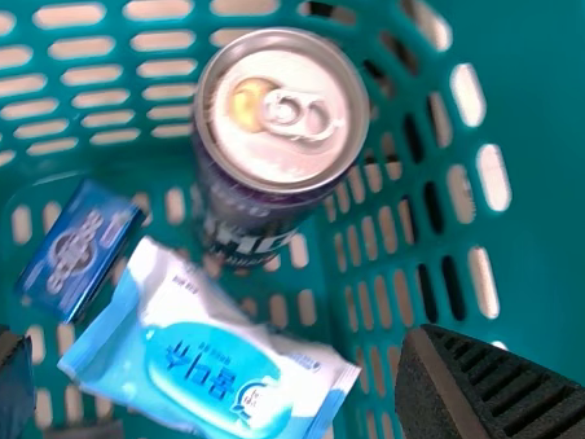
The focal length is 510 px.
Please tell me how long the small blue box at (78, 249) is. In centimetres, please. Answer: about 7.6 cm
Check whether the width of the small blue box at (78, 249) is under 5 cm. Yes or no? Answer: yes
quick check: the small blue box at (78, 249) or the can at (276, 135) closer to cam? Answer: the can
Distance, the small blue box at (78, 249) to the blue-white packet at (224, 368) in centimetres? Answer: about 10.6 cm
